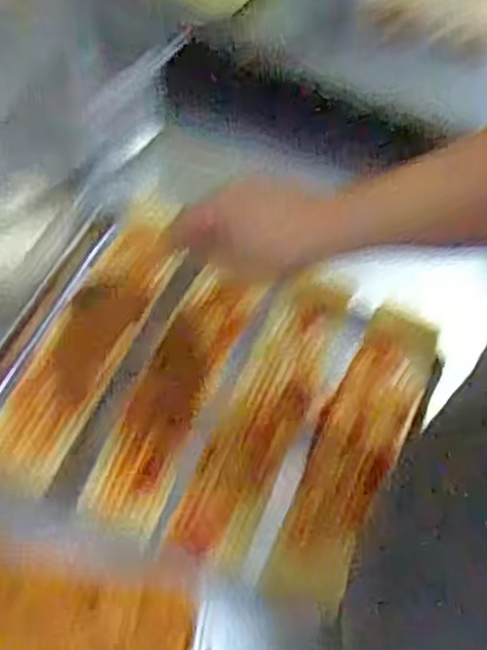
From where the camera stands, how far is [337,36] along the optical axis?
3.224ft

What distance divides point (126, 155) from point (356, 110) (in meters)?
0.267

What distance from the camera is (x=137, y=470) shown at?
0.704 m

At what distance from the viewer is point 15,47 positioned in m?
0.759

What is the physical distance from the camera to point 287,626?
0.684 metres

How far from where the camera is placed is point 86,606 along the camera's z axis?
51.3 centimetres

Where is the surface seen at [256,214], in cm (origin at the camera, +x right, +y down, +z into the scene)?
(1.0, -8.2, 55.8)

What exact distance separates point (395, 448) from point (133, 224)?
1.117 feet

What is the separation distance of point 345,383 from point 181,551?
0.223 metres

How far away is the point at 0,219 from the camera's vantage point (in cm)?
72.7

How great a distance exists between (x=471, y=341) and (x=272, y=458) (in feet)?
0.753

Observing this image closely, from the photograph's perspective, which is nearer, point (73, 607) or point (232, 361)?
point (73, 607)

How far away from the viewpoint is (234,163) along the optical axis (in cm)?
91.3

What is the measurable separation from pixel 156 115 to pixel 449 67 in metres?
0.332

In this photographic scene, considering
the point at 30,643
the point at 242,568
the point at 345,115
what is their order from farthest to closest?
1. the point at 345,115
2. the point at 242,568
3. the point at 30,643

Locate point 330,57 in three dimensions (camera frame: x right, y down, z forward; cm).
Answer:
(11.7, -35.9, 100.2)

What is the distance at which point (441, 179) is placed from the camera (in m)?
0.526

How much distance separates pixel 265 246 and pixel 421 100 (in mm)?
390

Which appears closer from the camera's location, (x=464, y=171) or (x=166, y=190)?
(x=464, y=171)

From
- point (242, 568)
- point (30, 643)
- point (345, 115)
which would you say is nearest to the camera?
point (30, 643)

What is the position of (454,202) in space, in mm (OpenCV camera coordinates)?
(153, -88, 541)

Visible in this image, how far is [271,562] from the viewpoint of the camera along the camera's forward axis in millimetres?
691

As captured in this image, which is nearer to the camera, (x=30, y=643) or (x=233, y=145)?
(x=30, y=643)
